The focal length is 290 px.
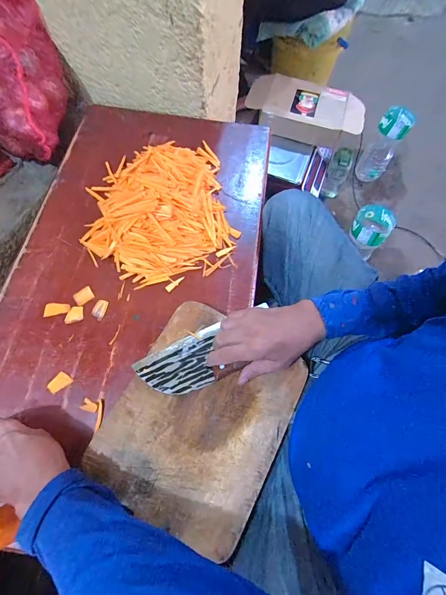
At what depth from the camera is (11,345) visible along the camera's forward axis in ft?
1.593

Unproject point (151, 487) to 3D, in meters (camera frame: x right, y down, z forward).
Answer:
(-0.095, 0.253, 0.390)

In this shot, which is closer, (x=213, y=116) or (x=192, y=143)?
(x=192, y=143)

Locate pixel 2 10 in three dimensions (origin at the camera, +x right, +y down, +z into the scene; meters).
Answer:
(-0.461, -0.601, 0.614)

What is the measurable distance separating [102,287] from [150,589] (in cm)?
41.5

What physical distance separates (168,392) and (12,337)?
288 millimetres

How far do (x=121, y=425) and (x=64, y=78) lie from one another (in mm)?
833

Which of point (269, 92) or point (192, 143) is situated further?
point (269, 92)

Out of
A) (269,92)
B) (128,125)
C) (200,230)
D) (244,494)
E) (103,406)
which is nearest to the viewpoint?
(244,494)

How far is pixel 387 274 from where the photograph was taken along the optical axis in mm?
1056

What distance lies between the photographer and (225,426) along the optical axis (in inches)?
16.61

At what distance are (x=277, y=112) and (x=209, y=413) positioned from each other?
921 millimetres

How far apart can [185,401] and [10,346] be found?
310mm

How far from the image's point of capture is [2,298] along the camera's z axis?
0.513m

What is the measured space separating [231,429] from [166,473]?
0.340 ft

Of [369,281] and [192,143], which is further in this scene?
[192,143]

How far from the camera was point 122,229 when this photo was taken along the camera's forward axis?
0.543 meters

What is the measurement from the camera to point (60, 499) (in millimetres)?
317

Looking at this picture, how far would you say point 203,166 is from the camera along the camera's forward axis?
0.615m

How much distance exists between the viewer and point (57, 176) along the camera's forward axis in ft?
2.047

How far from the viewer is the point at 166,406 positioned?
1.415 ft

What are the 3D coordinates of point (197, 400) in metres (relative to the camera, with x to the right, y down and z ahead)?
(-0.038, 0.153, 0.435)

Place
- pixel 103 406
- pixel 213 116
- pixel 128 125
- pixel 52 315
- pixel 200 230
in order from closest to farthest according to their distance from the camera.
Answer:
pixel 103 406 → pixel 52 315 → pixel 200 230 → pixel 128 125 → pixel 213 116
